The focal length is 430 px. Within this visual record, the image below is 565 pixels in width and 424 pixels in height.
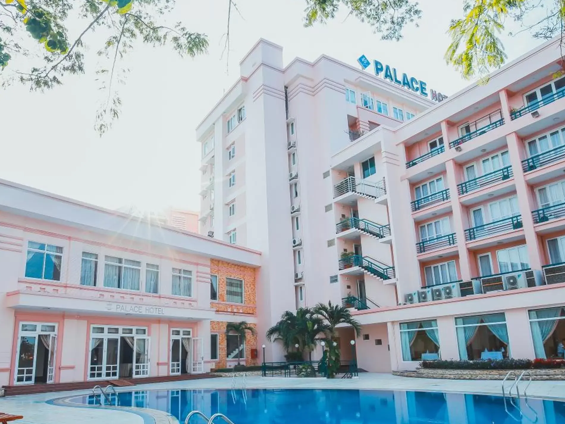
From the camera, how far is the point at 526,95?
21.0 meters

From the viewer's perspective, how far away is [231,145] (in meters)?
32.3

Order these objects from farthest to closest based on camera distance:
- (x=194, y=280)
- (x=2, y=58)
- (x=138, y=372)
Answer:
(x=194, y=280) → (x=138, y=372) → (x=2, y=58)

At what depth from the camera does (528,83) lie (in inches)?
809

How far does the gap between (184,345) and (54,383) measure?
6829mm

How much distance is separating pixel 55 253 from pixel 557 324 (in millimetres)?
19672

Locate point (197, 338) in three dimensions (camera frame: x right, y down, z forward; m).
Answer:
(-4.50, 6.64, 21.90)

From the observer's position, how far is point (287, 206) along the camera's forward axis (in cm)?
2766

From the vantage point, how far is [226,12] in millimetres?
5003

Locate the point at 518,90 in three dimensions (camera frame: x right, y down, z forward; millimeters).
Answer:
(10741, -5492, 21040)

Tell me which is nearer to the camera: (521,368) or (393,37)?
(393,37)

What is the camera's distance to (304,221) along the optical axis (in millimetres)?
27044

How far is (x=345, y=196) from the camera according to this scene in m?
25.4

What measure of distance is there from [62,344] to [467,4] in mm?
17513

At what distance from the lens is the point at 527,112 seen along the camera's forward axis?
1983cm

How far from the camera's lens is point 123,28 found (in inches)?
243

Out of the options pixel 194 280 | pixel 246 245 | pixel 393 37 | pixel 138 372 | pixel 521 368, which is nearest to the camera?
pixel 393 37

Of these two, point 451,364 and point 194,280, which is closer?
point 451,364

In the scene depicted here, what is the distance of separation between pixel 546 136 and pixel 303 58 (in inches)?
629

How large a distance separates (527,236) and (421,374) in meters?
7.31

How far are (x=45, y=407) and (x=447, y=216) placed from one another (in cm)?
1971

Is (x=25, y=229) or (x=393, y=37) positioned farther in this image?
(x=25, y=229)

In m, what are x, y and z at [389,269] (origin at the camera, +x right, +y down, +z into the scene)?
(5.59, 3.09, 22.94)
